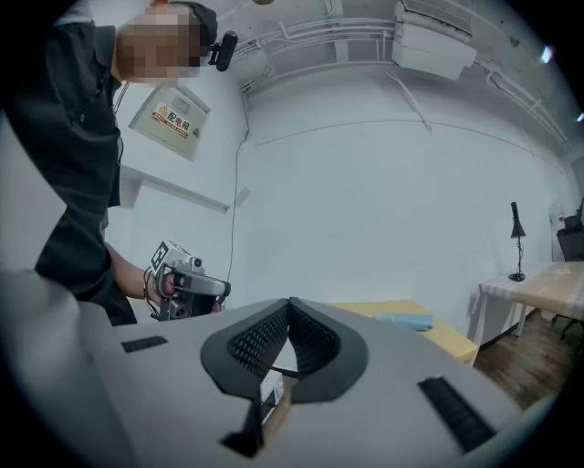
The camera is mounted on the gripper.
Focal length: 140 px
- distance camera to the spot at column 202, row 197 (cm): 81
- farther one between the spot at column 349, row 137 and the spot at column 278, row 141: spot at column 278, row 141
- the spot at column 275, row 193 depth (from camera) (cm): 107
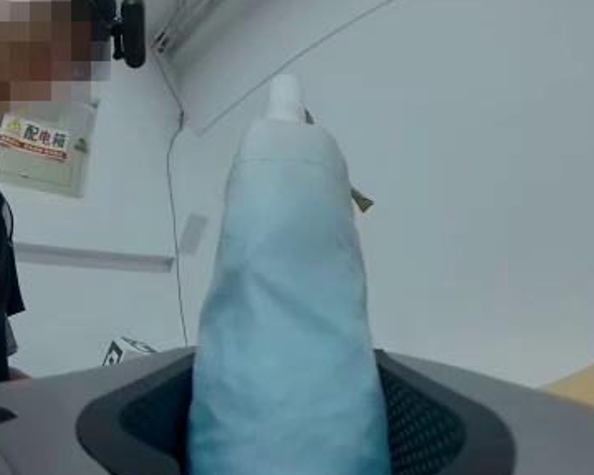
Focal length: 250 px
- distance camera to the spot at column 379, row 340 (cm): 67
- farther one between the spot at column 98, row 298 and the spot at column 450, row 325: spot at column 98, row 298
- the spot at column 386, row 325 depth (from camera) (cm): 67
